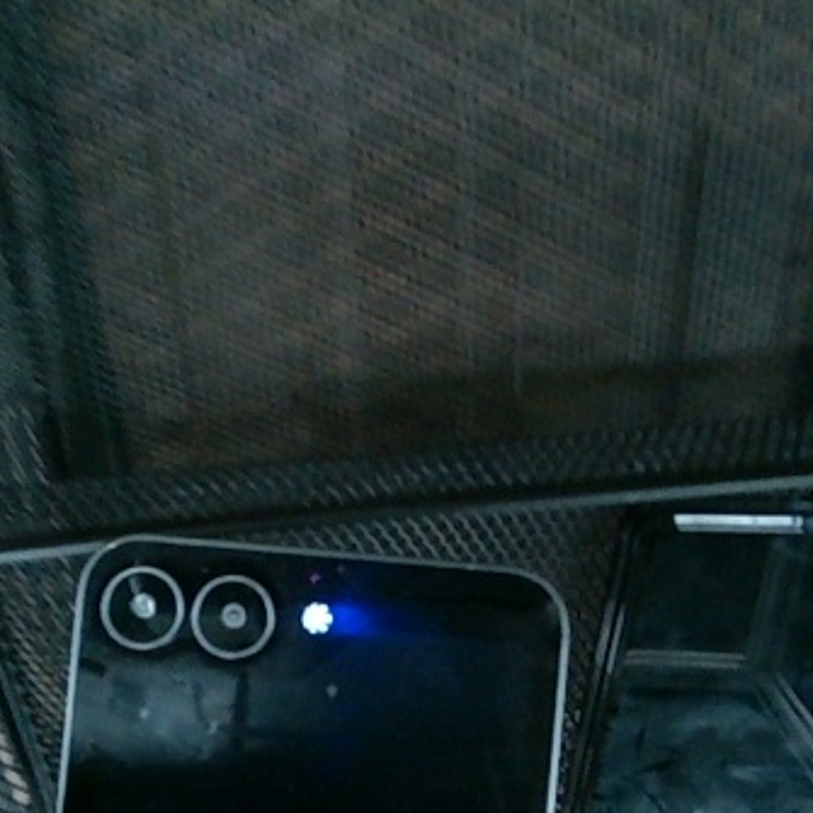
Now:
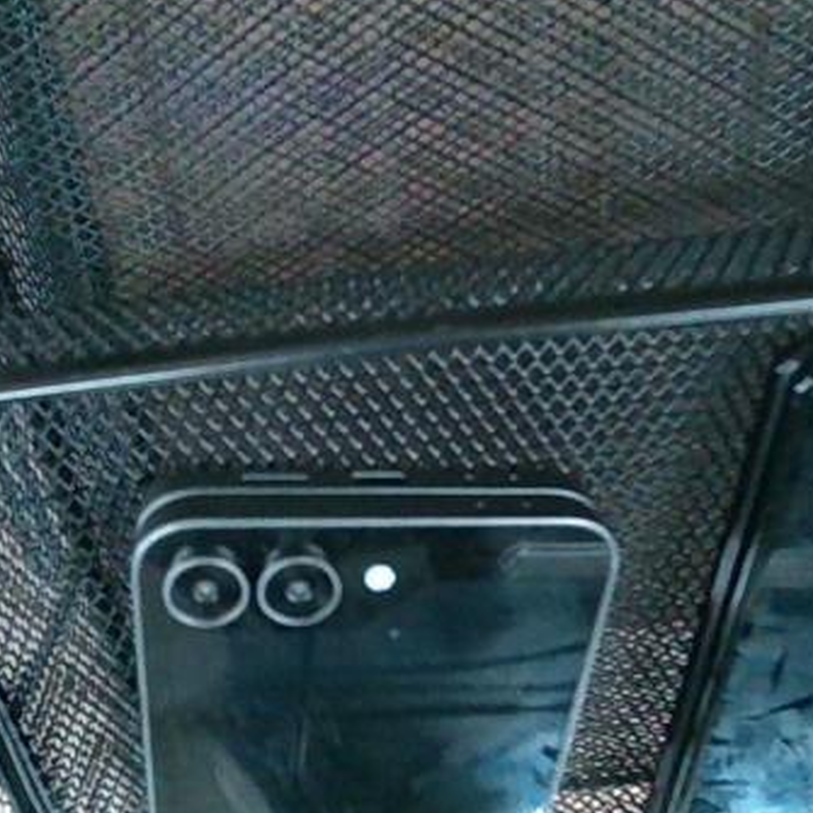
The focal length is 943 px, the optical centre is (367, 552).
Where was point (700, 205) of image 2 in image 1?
[598, 369]
